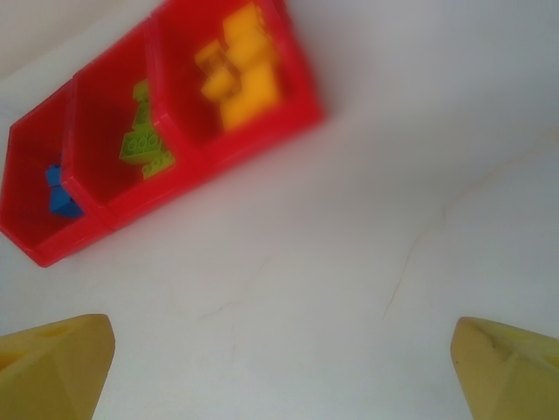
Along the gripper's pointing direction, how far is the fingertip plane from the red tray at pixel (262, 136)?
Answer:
0.212 m
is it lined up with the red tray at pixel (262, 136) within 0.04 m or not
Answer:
Yes
